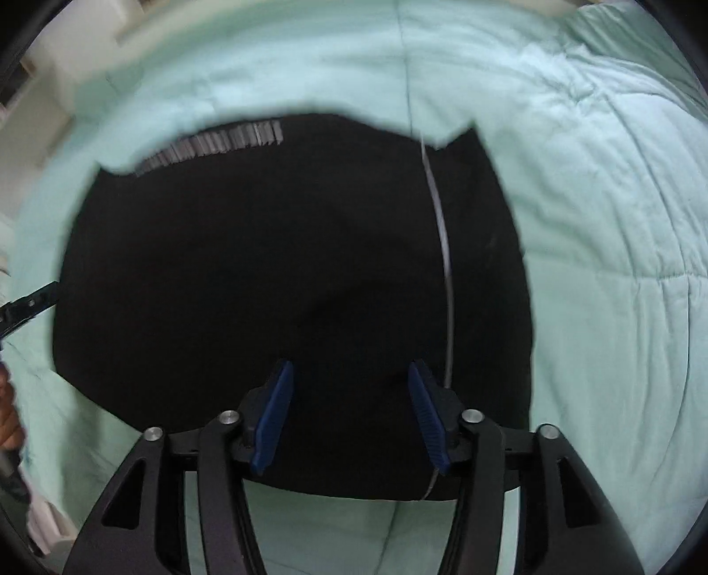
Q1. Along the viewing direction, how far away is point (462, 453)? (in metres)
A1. I'd estimate 0.064 m.

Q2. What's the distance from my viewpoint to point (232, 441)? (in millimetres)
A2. The camera is 68 mm from point (232, 441).

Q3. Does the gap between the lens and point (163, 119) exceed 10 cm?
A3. yes

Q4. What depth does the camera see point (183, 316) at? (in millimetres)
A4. The camera is 161 mm from point (183, 316).

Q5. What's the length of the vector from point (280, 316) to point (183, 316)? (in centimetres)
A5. Roughly 7.3 cm in a straight line.

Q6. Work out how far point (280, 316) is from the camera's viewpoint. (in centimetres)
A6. It's 16.0 cm away.

